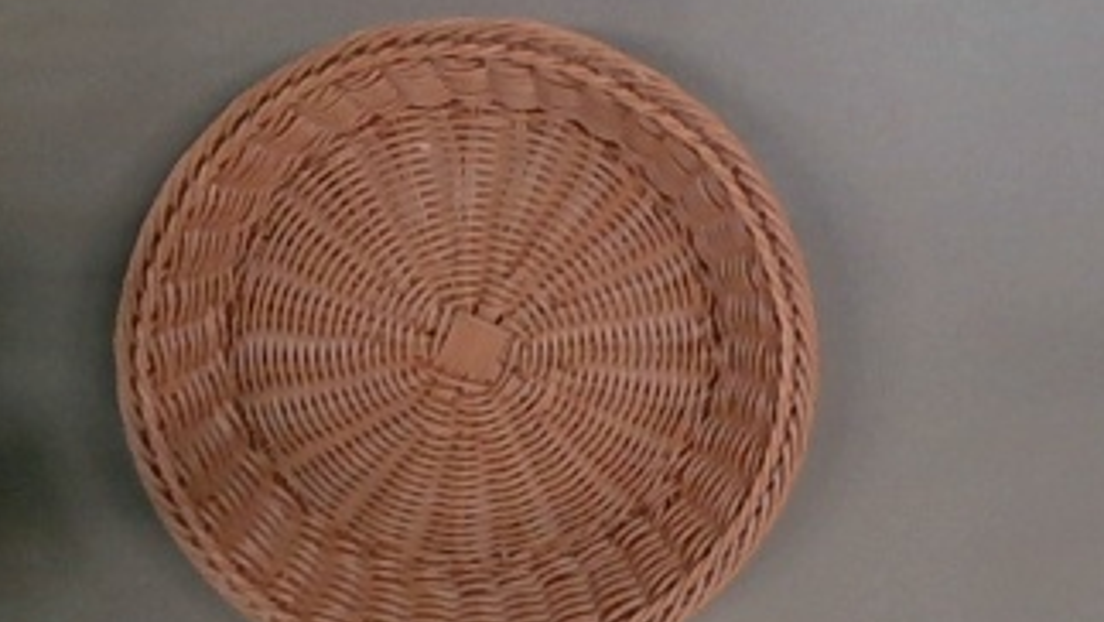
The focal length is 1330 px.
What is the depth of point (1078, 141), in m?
0.603
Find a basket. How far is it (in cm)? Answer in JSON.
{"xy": [473, 333], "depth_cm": 59.0}
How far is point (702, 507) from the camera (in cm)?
59.3
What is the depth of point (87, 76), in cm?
58.0
